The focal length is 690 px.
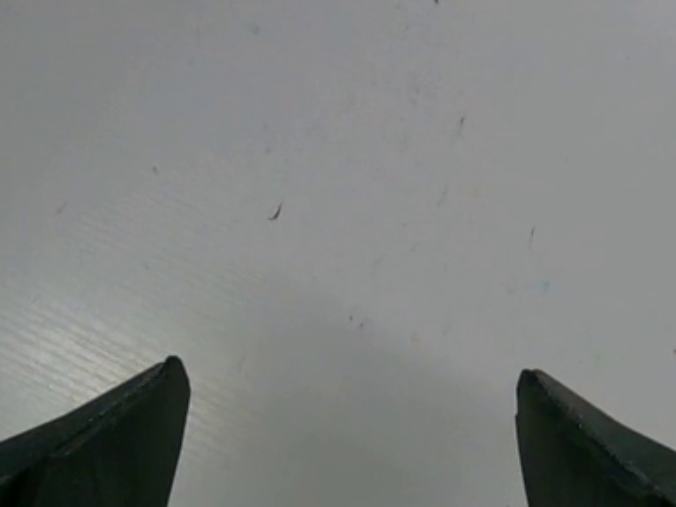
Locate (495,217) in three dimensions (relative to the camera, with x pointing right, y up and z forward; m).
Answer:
(0.101, 0.023, 0.437)

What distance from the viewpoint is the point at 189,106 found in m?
0.405

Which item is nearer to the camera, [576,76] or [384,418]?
[384,418]

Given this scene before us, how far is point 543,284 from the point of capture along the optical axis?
1.409 ft

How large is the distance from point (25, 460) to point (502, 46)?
1.516ft

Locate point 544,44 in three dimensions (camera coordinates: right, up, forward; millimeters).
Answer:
(151, 151, 503)

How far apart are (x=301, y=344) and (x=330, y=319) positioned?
0.85 inches

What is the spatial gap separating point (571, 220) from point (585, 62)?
0.134 metres

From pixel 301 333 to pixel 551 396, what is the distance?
262 mm

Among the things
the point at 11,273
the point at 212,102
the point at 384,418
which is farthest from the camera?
the point at 212,102

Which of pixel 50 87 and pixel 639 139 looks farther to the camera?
pixel 639 139

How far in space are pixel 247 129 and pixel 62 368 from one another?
0.552ft

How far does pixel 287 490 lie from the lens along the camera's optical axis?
0.344 metres

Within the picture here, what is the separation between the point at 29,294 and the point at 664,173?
0.424 m

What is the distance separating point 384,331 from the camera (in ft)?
1.275

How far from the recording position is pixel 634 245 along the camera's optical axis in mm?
462

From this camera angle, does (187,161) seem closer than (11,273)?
No

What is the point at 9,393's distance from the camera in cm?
32.6

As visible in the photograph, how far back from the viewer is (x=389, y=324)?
15.42 inches

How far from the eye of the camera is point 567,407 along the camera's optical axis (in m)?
0.114

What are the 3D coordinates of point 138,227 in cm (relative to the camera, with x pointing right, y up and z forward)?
(-10.5, 1.3, 37.1)

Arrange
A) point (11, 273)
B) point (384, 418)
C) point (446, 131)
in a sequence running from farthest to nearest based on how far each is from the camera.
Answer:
point (446, 131), point (384, 418), point (11, 273)

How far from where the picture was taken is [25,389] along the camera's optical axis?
328 millimetres
